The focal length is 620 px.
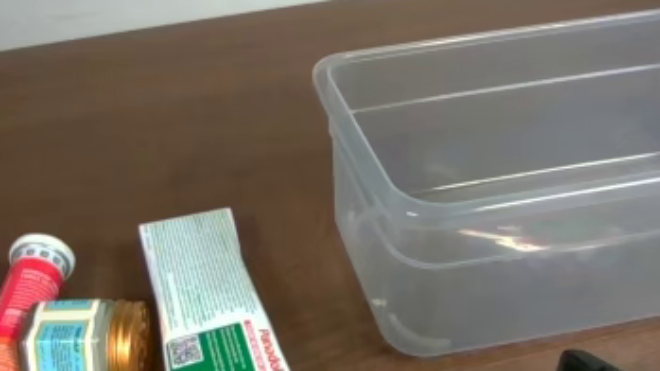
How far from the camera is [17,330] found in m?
0.264

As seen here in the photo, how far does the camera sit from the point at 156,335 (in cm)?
29.6

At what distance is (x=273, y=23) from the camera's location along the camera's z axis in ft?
1.919

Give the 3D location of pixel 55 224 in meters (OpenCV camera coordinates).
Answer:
(-0.169, 0.024, 0.362)

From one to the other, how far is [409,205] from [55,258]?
0.608ft

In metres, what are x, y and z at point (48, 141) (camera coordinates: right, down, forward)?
(-0.209, -0.033, 0.433)

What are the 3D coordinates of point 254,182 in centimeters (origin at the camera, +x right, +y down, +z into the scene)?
(-5.0, -0.2, 39.5)

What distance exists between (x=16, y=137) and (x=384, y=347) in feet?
1.041

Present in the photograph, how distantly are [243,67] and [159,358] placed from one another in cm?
29.4

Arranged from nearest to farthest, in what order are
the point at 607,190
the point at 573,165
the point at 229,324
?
the point at 607,190 → the point at 229,324 → the point at 573,165

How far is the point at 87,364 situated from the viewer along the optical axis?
0.251 meters

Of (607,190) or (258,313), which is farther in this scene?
(258,313)

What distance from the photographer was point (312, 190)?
0.388 m

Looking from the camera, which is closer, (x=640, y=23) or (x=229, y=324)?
(x=229, y=324)

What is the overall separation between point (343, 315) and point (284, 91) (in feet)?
0.740

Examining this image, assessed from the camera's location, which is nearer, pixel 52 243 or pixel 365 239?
pixel 365 239

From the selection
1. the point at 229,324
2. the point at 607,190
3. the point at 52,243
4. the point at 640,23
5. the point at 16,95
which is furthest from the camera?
the point at 16,95

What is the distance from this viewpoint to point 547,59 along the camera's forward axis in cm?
34.9

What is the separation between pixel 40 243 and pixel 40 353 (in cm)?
7.2

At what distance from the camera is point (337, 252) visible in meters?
0.346

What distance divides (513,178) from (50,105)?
1.154 feet

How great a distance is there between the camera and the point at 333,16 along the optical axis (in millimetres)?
598

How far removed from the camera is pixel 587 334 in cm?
30.5
